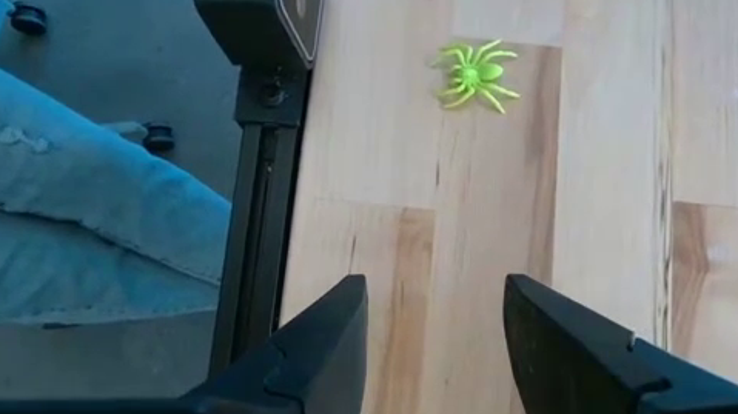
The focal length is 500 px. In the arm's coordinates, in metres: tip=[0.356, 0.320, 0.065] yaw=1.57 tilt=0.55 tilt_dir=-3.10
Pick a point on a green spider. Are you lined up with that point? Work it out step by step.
Green spider: pixel (475, 74)
Going straight down, the gripper lands at: (433, 299)
Error right in the picture ≈ 0.017 m
Error up in the picture ≈ 0.084 m
Picture right, in the arm's axes = (cos(yaw), sin(yaw)) = (cos(1.57), sin(1.57)) = (0.001, 1.000)
Picture up, in the arm's axes = (-sin(yaw), cos(yaw)) = (-1.000, 0.001)
Move = error right * picture right + error up * picture up = 0.017 * (0.001, 1.000) + 0.084 * (-1.000, 0.001) = (-0.084, 0.017) m
Goal = tip + move = (0.356, 0.320) + (-0.084, 0.017) = (0.272, 0.337) m
Length of the move = sqrt((-0.084)^2 + 0.017^2) = 0.086 m
Lined up (within 0.02 m)? 0.086 >= 0.02, so no
